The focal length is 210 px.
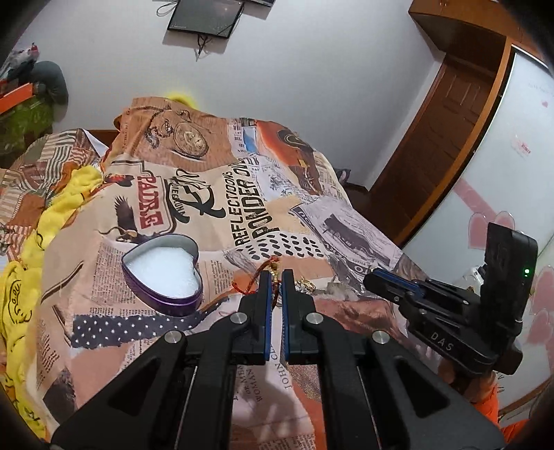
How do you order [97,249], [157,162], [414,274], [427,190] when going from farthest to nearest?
[427,190], [157,162], [414,274], [97,249]

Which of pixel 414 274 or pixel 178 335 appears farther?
pixel 414 274

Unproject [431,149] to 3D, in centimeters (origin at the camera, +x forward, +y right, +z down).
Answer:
(152.0, 144.4, -69.3)

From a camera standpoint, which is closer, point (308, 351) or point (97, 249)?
point (308, 351)

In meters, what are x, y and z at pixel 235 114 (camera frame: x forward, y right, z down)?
(1.358, -0.300, -0.780)

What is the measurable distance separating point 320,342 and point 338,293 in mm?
216

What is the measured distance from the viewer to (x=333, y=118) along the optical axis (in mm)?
1601

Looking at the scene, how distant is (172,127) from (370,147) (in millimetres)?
1953

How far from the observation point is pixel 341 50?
1154mm

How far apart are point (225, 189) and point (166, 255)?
0.194m

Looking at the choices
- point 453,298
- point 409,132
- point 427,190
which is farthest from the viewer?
point 409,132

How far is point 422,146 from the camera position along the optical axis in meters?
1.614

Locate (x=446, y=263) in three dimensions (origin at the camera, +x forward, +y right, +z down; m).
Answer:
(0.943, 0.990, 0.236)

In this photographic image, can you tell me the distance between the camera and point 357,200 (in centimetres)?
216.0

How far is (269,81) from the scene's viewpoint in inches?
48.90

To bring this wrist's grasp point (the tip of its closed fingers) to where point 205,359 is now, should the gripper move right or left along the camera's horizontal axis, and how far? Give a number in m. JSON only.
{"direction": "left", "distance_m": 0.023}

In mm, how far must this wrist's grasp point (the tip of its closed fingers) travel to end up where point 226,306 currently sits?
103

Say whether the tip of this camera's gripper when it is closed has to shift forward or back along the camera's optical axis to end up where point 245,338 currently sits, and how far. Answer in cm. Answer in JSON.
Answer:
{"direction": "back", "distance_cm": 5.8}

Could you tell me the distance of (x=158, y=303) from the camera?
187 mm

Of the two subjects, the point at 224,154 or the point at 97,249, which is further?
the point at 224,154

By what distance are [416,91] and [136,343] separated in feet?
8.427

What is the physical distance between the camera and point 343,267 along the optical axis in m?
0.319

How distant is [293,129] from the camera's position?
1587 millimetres

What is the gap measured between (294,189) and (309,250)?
0.230m

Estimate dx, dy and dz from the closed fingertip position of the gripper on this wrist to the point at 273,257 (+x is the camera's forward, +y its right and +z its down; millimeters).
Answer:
(143, -5, 9)

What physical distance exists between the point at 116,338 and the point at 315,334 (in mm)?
211

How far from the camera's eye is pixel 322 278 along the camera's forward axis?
28.0 cm
